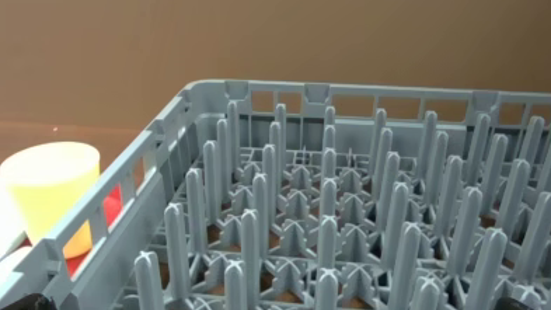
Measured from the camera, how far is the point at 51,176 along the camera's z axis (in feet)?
1.244

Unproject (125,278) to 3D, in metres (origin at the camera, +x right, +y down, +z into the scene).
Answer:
(-0.113, 0.093, 0.341)

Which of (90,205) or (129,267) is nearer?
(90,205)

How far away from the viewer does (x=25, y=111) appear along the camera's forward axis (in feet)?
2.183

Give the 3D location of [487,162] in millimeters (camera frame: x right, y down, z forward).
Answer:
(214, 7, 461)

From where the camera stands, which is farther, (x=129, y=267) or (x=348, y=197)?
(x=348, y=197)

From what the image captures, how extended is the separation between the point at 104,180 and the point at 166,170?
0.115 metres

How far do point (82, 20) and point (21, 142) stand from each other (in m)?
0.185

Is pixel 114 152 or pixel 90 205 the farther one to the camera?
pixel 114 152

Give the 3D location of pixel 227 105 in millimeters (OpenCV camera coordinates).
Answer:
(-55, -57, 524)

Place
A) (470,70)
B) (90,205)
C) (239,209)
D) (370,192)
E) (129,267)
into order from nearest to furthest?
(90,205), (129,267), (239,209), (370,192), (470,70)

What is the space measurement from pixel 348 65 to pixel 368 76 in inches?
1.18

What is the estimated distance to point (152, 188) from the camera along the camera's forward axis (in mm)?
397

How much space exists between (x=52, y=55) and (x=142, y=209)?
371 mm

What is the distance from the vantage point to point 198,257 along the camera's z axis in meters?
0.377

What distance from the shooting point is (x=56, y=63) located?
63.1 centimetres

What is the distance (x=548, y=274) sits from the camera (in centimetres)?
37.7

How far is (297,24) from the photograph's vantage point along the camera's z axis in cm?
57.9

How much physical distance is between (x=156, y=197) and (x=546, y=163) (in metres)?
0.387

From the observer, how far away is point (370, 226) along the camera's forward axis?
42.5cm

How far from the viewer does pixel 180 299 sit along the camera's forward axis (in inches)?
13.07

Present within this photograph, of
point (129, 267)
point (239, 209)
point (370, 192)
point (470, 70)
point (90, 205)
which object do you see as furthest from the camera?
point (470, 70)

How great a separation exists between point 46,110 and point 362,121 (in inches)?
18.07
